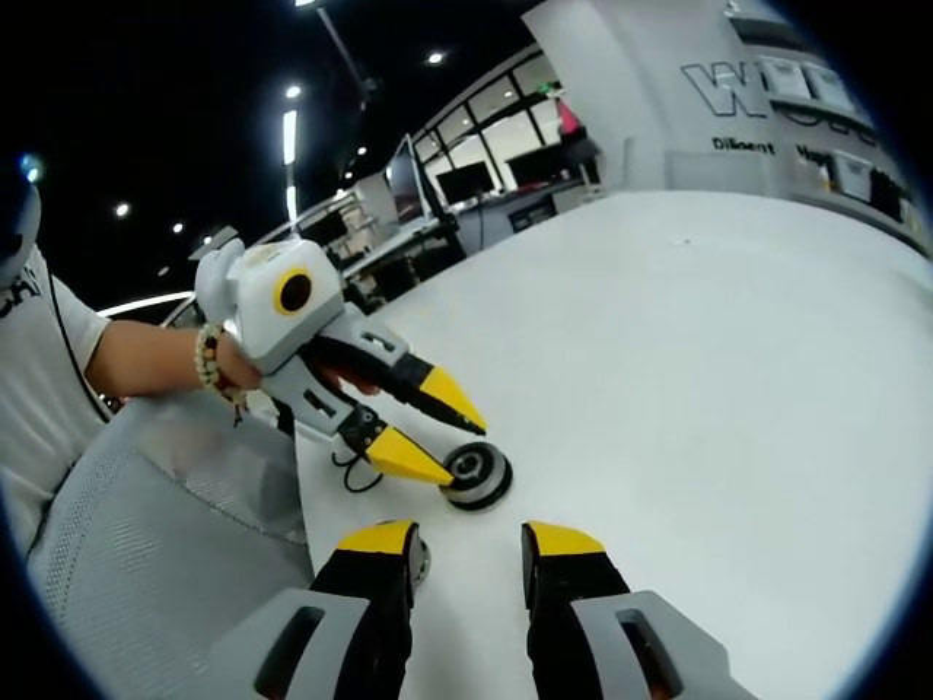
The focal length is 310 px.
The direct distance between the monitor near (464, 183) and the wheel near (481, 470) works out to 2.84 m.
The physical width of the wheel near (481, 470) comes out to 0.04 m.
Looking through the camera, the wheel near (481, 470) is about 0.16 m away.
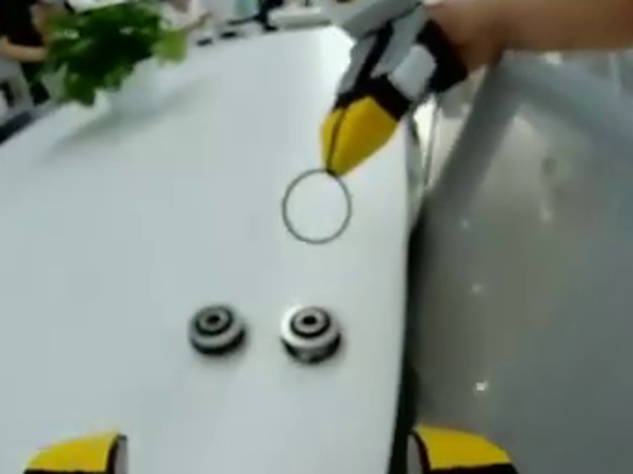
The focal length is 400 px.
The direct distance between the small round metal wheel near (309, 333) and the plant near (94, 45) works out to 0.77 m.
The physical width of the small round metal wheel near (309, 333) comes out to 0.04 m.
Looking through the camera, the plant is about 0.70 m away.
